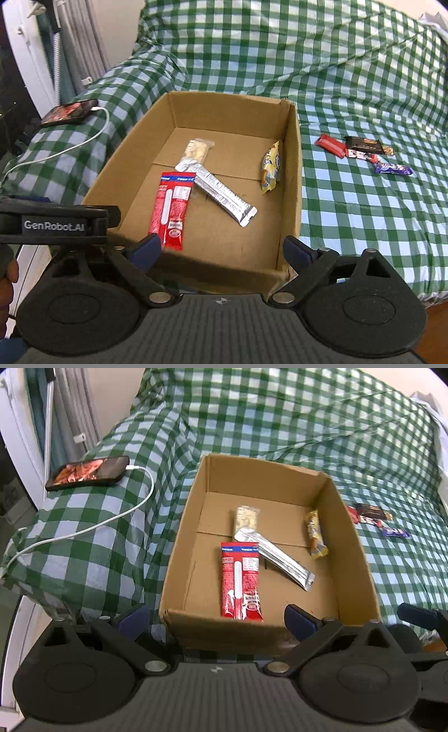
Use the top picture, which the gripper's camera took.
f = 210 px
[request] Depth estimate for pixel (245, 71), please. Roughly is fine.
[reply] 609 mm
[request] From where this photo was taken, how far away is pixel (98, 30)? Roughly is fine.
[reply] 691 mm
[request] What's the depth to pixel (289, 113)? Roughly is fine.
[reply] 390 mm
